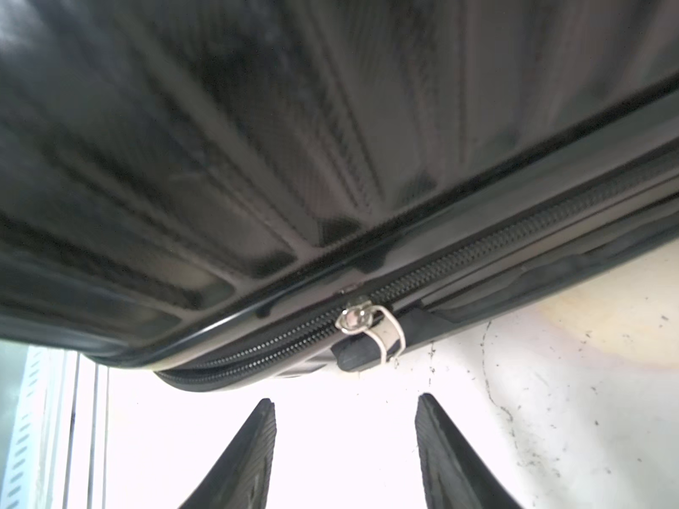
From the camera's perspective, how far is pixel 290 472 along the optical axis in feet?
0.651

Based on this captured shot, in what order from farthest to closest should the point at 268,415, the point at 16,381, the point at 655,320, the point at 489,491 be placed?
the point at 16,381 > the point at 655,320 > the point at 268,415 > the point at 489,491

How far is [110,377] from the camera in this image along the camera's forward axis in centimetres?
29.9

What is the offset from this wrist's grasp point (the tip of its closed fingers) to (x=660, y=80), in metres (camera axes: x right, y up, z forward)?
(0.069, 0.085, -0.035)

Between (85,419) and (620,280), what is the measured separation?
459 mm

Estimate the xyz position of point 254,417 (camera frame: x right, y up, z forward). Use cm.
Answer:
(-2.4, -4.3, 8.1)

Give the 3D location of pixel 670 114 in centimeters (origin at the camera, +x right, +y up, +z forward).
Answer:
(7.7, 3.0, 6.5)

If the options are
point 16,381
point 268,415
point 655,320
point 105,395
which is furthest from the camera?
point 16,381

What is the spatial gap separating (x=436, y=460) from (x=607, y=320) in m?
0.156

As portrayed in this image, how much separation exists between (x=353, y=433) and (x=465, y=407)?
74 mm

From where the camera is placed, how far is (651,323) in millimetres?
156

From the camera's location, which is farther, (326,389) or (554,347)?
(326,389)

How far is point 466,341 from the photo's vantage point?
0.186m

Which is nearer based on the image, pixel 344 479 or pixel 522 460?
pixel 522 460

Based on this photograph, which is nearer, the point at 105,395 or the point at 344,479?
the point at 344,479

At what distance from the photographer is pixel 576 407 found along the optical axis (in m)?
0.156

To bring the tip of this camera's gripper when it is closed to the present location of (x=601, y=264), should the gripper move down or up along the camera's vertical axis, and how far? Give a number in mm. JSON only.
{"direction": "up", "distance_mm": 46}

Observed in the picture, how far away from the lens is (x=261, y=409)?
0.085 metres

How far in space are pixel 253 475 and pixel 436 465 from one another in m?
0.048

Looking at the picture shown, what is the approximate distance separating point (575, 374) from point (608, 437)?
0.029m

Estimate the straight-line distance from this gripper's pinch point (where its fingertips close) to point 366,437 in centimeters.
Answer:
11.3

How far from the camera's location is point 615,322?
16.2 centimetres

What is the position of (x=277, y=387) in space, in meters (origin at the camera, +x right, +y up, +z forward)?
(-0.048, -0.097, 0.224)

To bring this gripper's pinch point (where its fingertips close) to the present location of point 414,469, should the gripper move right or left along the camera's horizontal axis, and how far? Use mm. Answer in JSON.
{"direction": "right", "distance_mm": 44}

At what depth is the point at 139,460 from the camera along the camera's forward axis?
0.816 ft

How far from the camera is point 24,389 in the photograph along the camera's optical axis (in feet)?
1.100

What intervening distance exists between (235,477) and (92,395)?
0.342 metres
